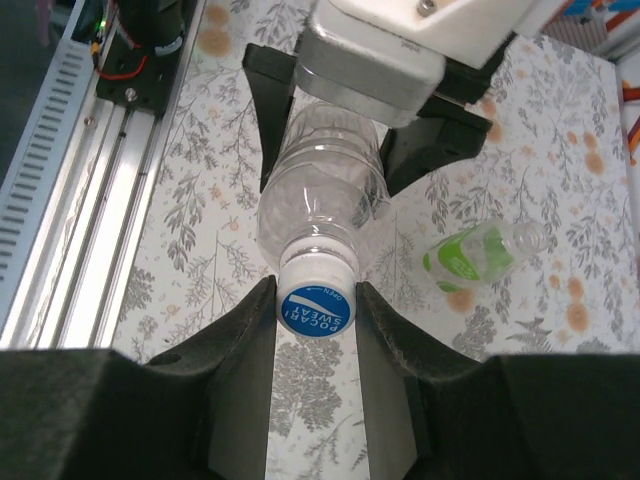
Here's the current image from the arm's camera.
If the white cap at pixel (316,282) rested centered on top of the green bottle at pixel (472,259), would it hide the green bottle at pixel (472,259) from a camera looking straight down? Format: JSON
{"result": "no"}

Suppose the white cap at pixel (316,282) leans over sideways onto the green bottle at pixel (472,259). Which side of the white cap at pixel (316,282) should be propped, right or left, camera's view? Format: JSON
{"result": "right"}

Held up as a printed transparency and seen from its printed side, which side of the green bottle at pixel (472,259) would the white cap at pixel (316,282) be on, left or right? Format: JSON
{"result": "left"}

To bring the camera into contact with one of the white cap at pixel (316,282) or the green bottle at pixel (472,259), which needs more travel? Format: JSON
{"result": "the green bottle"}

If you wanted to hide one of these under the other, which would go on top, the green bottle at pixel (472,259) or the white cap at pixel (316,282)? Format: JSON
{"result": "the green bottle"}

